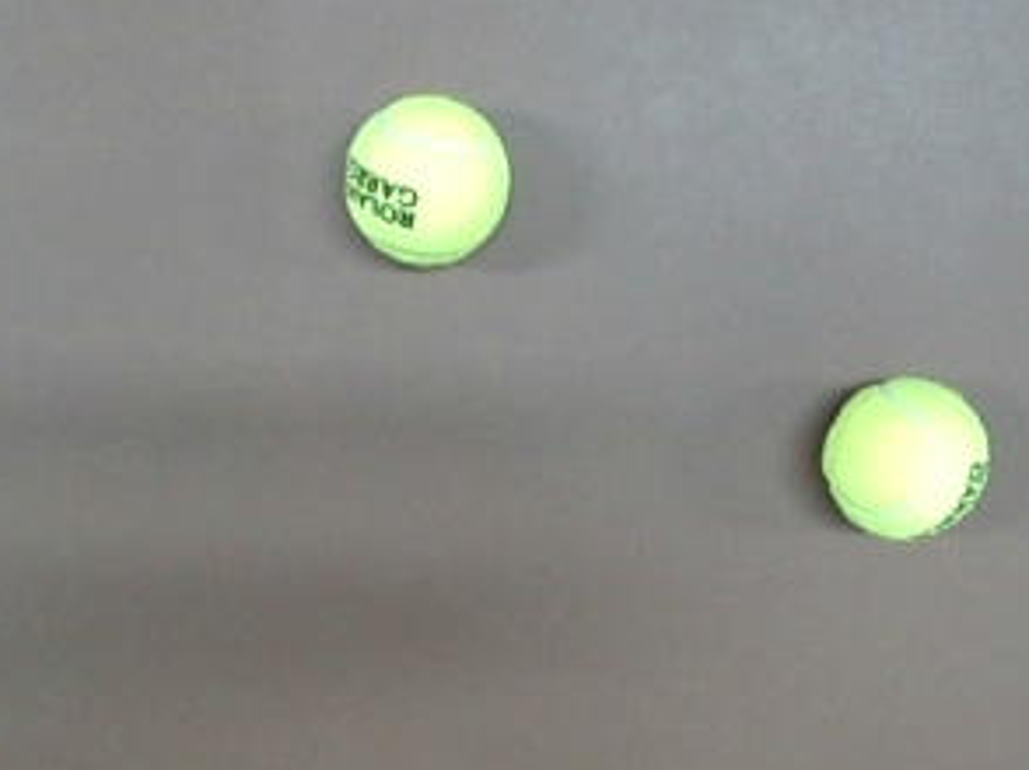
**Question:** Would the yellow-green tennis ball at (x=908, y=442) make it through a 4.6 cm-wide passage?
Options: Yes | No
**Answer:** No

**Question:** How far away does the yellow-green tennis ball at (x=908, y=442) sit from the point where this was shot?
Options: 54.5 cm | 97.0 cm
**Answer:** 54.5 cm

